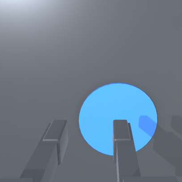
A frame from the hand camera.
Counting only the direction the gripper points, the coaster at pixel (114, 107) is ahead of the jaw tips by 11.4 cm.
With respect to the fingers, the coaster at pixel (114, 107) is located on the right.
